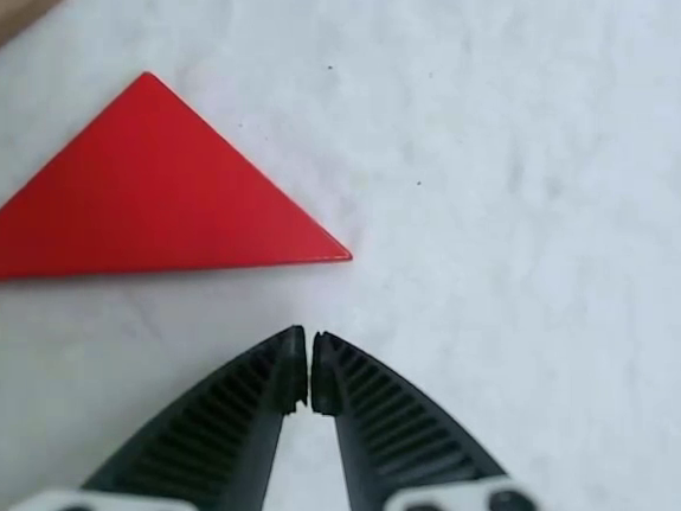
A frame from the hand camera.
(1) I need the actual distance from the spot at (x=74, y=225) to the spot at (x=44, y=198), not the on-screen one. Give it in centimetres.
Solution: 0.9cm
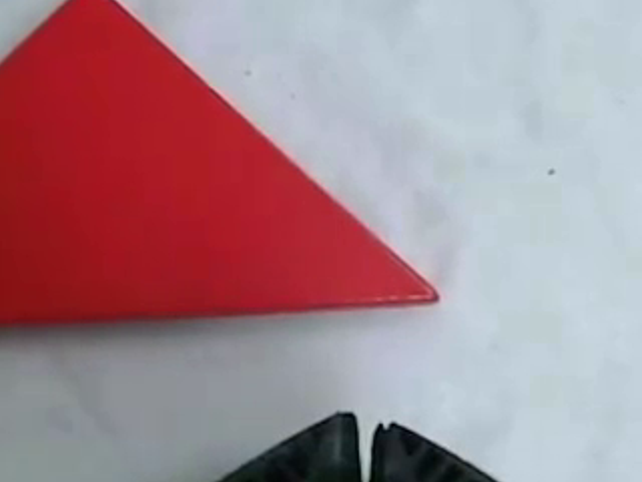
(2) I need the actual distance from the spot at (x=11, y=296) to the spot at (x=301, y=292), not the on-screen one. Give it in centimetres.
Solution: 4.0cm
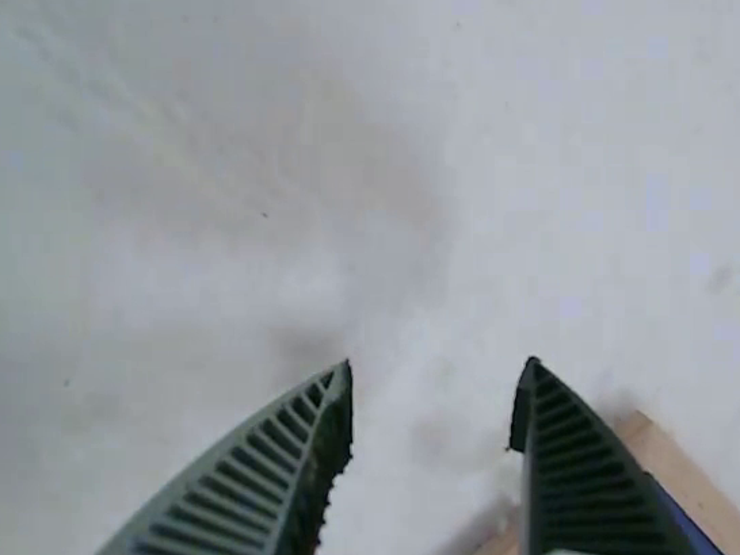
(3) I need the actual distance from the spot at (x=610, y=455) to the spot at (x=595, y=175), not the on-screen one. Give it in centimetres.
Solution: 7.4cm
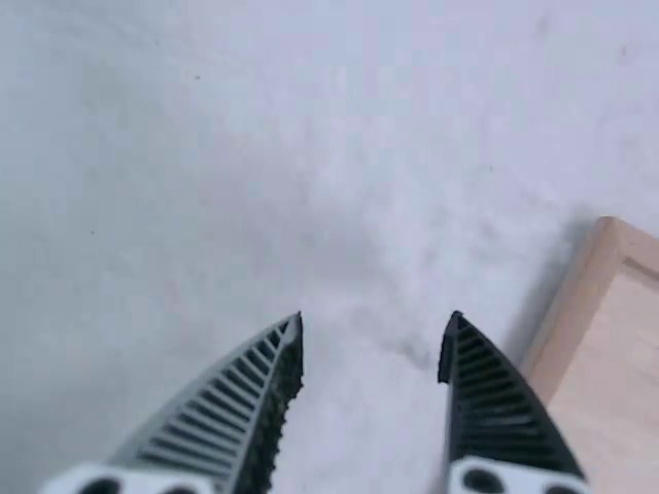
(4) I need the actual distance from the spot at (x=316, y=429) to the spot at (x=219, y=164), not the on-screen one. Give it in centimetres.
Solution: 9.3cm
